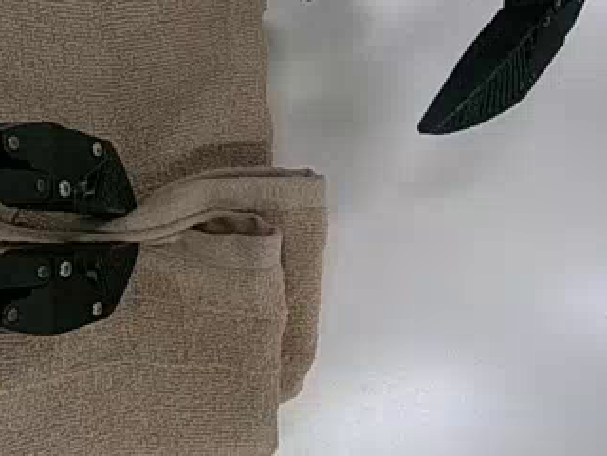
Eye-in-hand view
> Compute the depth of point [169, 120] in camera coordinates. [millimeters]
Roughly 218mm from the viewpoint.
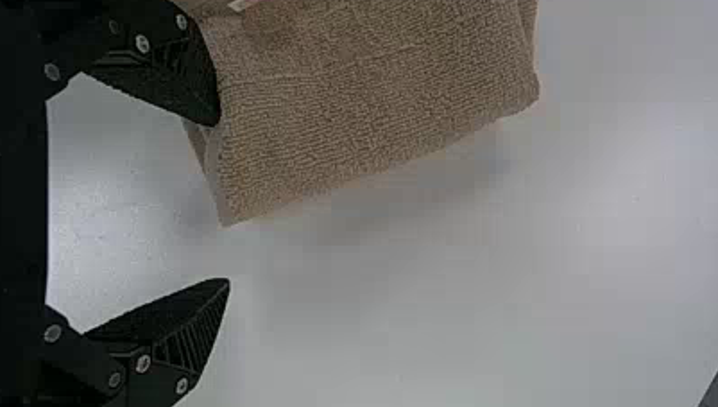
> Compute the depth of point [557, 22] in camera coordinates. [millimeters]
Roughly 242mm from the viewpoint.
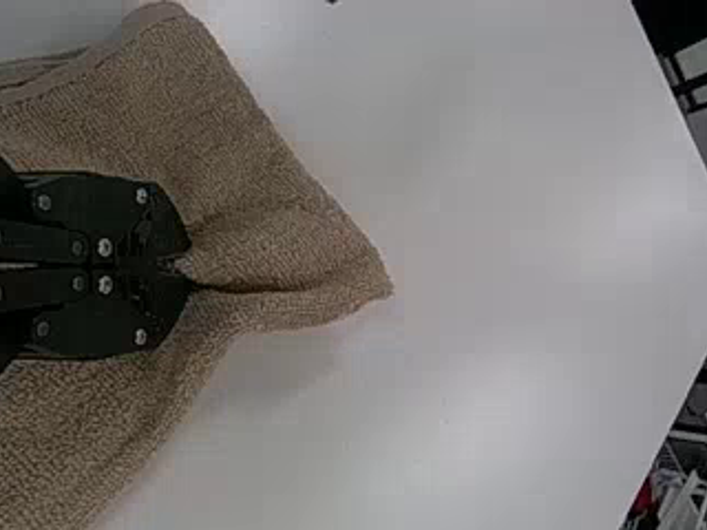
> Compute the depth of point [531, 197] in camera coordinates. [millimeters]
Roughly 358mm from the viewpoint.
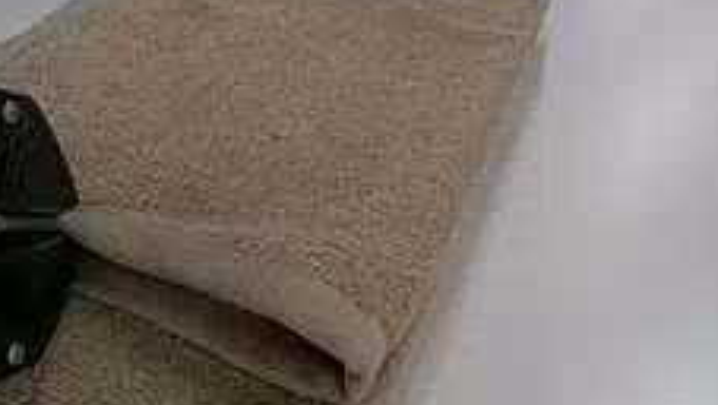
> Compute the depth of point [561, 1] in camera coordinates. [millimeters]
Roughly 420mm from the viewpoint.
